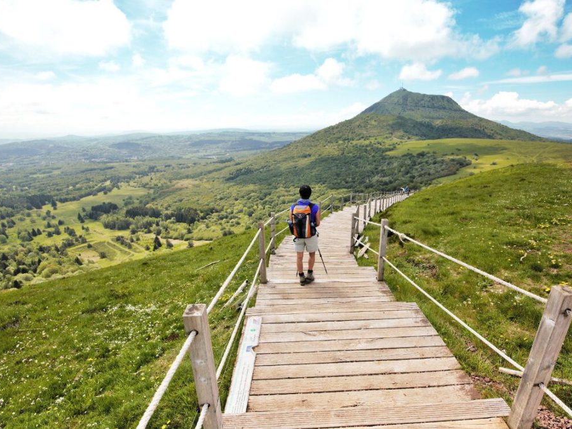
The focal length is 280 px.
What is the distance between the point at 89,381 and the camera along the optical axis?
7.46 m

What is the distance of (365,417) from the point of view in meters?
3.70

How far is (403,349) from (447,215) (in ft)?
52.7

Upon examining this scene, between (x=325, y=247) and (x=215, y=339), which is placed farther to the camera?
(x=325, y=247)

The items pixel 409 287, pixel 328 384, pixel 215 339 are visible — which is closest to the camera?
pixel 328 384

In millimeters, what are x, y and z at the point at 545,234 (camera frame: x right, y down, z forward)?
(12008, 957, 12185)

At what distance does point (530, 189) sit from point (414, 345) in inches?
1007

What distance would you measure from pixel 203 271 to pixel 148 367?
339 inches

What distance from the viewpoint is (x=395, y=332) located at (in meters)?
5.52

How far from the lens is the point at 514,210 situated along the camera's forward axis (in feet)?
55.5

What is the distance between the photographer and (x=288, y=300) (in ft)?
24.3

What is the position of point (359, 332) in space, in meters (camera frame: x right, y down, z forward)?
(1.50, 2.38, 5.58)

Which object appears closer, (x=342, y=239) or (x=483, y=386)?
(x=483, y=386)

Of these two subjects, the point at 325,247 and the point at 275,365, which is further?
the point at 325,247

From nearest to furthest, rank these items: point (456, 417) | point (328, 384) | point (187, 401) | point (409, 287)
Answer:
point (456, 417), point (328, 384), point (187, 401), point (409, 287)

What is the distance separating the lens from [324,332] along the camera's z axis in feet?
18.5

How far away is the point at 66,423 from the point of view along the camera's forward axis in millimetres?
6210

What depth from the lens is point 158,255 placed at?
24.8 metres

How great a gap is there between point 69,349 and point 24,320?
560 centimetres

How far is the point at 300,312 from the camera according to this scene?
6.58 meters

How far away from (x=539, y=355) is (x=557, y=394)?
286 cm

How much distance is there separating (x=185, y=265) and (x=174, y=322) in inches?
357

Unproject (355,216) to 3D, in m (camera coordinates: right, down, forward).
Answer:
(3.05, 0.10, 11.98)
